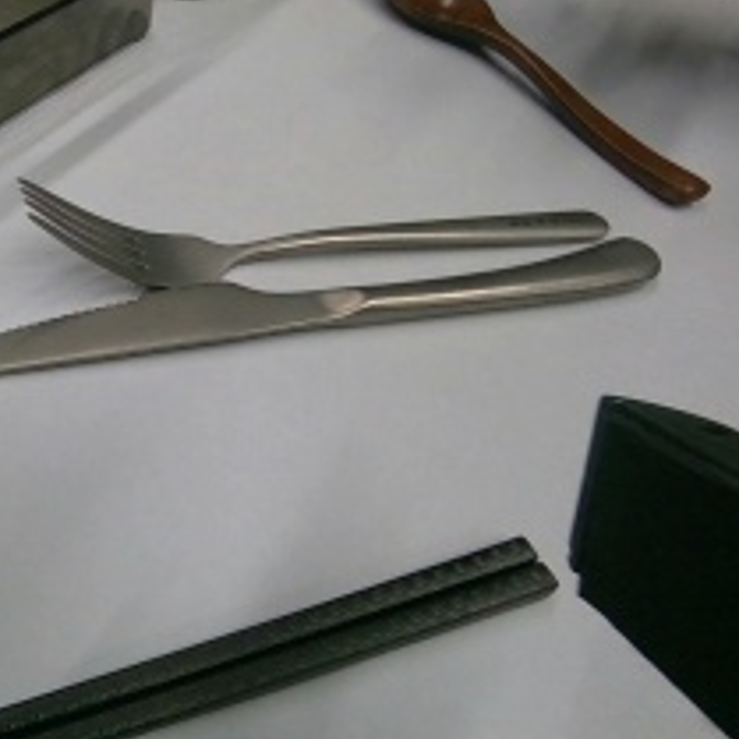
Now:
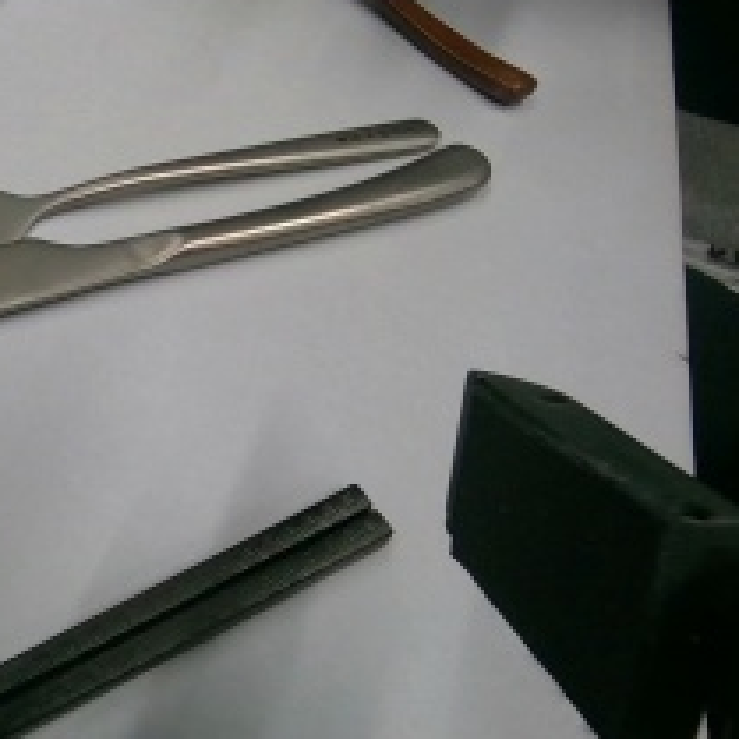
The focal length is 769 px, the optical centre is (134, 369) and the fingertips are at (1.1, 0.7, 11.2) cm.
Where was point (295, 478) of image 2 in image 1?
[461, 524]
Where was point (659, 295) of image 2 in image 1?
out of view
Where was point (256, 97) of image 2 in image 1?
[432, 176]
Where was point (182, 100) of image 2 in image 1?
[363, 173]
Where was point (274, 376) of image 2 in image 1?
[445, 430]
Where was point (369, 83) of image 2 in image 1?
[540, 173]
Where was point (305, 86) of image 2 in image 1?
[479, 171]
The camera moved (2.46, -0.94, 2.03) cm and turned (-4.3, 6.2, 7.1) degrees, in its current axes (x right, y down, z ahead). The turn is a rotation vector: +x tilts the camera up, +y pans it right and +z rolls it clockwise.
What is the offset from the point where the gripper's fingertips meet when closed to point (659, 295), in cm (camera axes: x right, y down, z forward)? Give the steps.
Match in image 1: out of view, so can't triangulate
Estimated depth ~ 20.8 cm
Right of the camera ~ 14.4 cm
Down from the camera ~ -2.0 cm
From the fingertips = (right, down, depth) - fingertips = (14.4, -2.0, 20.8) - (1.1, 0.7, 11.2) = (13.3, -2.7, 9.6) cm
If I closed now, would that point be between the fingertips? no
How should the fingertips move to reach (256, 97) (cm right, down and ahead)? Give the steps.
Match in image 1: (432, 176)
Lens distortion: small
Without the rotation = (432, 176) rotated by (4.3, -6.2, -7.1) degrees = (317, 91)
Disparity in x = 317 - 256 = 61 px
Pixels from centre = 317 - 134 = 183 px
Depth = (focal length * move right - pixels from centre * move ahead) / disparity = (769 * 2.46 - 183 * 2.03) / 61 = (1891.74 - 371.49) / 61 = 1520.25 / 61 = 24.9 cm
Right of the camera = (x - centre x) * depth / focal length = (256 - 134) * 24.9 / 769 = 4.0 cm
Down from the camera = (y - centre y) * depth / focal length = (97 - 369) * 24.9 / 769 = -8.8 cm
From the fingertips = (right, down, depth) - fingertips = (4.0, -8.8, 24.9) - (1.1, 0.7, 11.2) = (2.9, -9.5, 13.7) cm
If I closed now, would that point be between the fingertips? no
